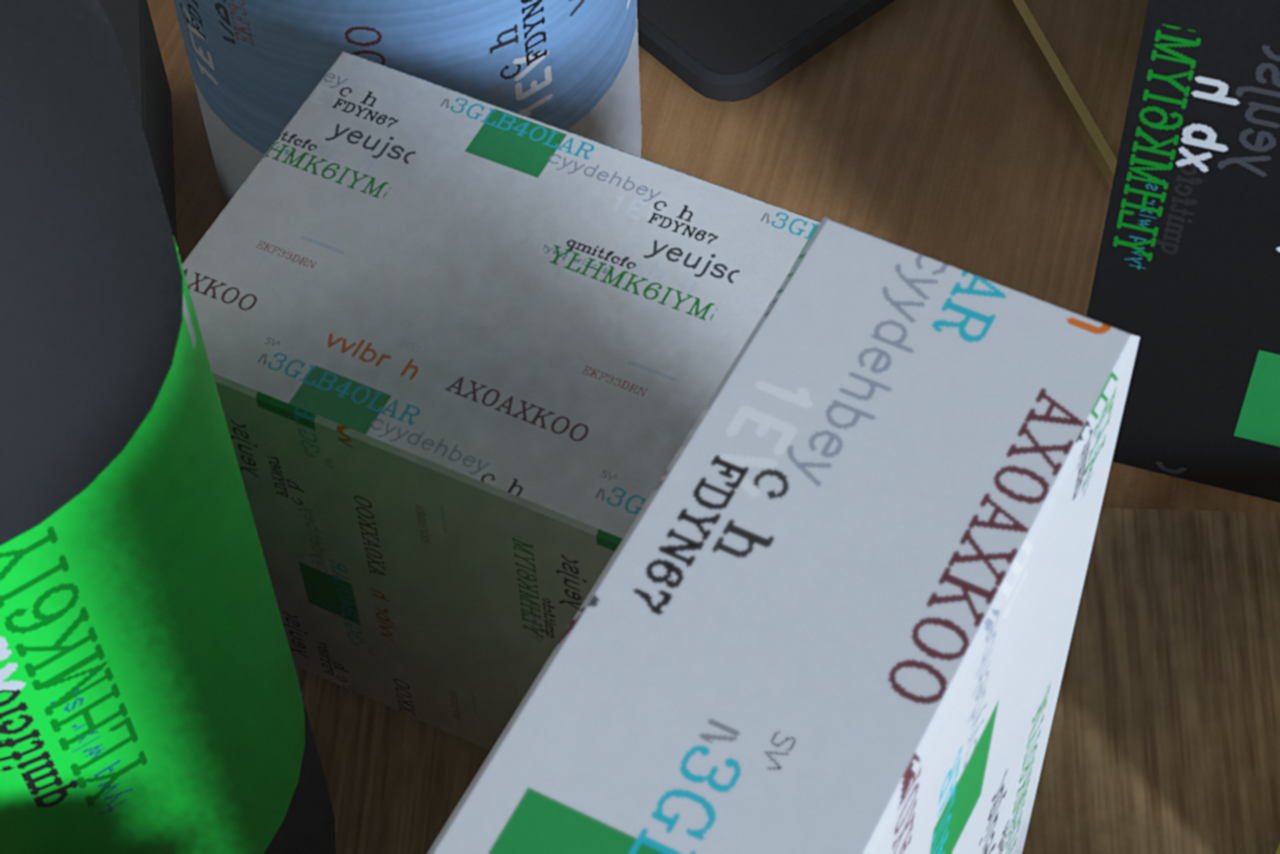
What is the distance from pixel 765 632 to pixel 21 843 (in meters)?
0.142

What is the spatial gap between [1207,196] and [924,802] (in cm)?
18.6

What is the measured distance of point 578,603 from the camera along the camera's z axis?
380mm

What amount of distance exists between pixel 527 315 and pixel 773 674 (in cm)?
15.2

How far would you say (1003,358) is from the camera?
260 mm

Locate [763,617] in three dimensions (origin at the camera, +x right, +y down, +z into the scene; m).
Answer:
(0.012, 0.019, 0.243)

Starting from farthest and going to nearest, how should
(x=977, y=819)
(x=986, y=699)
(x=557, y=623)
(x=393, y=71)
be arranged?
(x=393, y=71)
(x=557, y=623)
(x=977, y=819)
(x=986, y=699)

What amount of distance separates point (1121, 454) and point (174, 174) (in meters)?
0.201

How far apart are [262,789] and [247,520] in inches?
1.91

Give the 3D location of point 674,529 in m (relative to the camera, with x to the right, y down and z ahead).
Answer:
(0.003, 0.010, 0.249)

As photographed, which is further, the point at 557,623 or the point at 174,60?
the point at 174,60

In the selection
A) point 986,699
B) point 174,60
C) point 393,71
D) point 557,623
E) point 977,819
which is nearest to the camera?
point 986,699

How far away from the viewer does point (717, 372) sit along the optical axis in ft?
1.233

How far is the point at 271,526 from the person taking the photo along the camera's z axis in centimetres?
40.9

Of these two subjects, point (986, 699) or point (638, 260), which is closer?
point (986, 699)

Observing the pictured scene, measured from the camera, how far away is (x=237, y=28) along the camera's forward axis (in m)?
0.440

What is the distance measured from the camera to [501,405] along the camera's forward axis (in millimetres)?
373

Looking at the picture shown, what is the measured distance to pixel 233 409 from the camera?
1.256 feet

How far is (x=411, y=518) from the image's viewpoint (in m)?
0.383

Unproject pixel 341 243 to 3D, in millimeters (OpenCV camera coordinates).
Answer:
(-47, -29, 392)

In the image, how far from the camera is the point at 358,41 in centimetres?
43.2

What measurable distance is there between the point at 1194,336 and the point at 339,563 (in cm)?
15.2

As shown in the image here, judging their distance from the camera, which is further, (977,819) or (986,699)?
(977,819)
